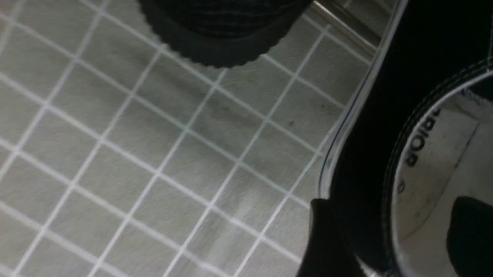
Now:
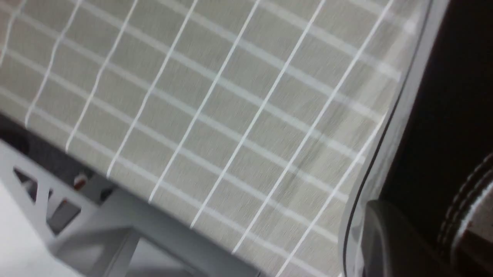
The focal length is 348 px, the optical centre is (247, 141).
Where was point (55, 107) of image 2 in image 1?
out of view
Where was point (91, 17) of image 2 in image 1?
out of view
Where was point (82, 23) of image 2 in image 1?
out of view
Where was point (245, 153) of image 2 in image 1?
out of view
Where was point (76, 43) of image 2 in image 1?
out of view
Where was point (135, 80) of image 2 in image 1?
out of view
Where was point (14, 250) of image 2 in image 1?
out of view
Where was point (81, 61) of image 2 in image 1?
out of view
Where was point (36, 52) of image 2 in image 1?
out of view
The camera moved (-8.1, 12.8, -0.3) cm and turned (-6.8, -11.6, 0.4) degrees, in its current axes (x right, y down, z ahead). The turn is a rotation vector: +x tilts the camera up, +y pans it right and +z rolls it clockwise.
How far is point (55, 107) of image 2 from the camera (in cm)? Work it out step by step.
Match in image 1: out of view, so can't triangulate
Depth by eye: about 33.2 cm
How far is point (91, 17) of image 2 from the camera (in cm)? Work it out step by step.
Match in image 1: out of view, so can't triangulate
Depth by eye: about 31.4 cm
